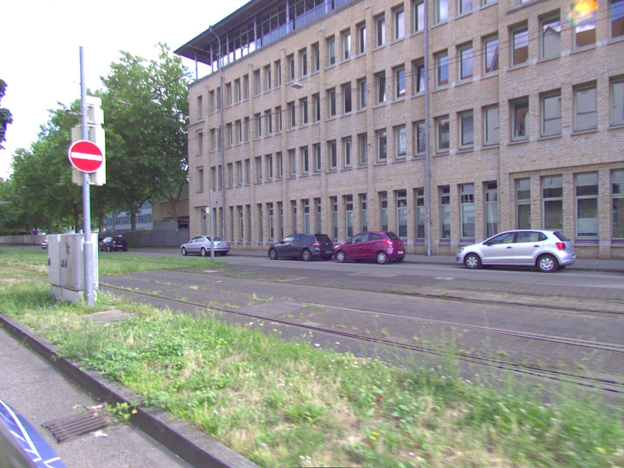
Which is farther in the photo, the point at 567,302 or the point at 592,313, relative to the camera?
the point at 567,302

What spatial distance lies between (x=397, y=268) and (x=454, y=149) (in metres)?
7.56

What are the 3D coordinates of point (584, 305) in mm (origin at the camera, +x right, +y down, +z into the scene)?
(5152, 1310, 7154)

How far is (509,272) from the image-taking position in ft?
42.5

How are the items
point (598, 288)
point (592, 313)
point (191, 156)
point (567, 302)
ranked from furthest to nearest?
point (191, 156), point (598, 288), point (567, 302), point (592, 313)

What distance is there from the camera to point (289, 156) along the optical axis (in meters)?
27.9

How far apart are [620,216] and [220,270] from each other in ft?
53.7

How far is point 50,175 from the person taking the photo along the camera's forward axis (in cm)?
5028

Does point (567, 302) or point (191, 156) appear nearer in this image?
point (567, 302)

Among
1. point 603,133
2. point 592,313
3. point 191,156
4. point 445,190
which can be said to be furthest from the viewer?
point 191,156

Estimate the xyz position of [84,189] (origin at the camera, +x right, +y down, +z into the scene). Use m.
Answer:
(-22.45, -4.24, 39.44)

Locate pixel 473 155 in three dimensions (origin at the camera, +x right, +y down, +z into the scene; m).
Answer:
(7.84, -3.70, 18.56)

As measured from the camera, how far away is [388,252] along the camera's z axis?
16.9 m

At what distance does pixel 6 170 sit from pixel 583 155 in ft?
283

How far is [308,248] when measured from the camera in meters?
19.9

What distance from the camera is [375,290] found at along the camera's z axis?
9.53 metres

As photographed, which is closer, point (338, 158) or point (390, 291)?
point (390, 291)

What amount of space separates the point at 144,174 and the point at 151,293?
3154 cm

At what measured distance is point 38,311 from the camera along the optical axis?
24.7 feet

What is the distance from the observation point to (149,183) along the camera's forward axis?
128 ft

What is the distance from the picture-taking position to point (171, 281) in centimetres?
1280

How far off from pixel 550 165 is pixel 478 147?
3.36m

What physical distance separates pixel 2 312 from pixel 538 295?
10.8 meters
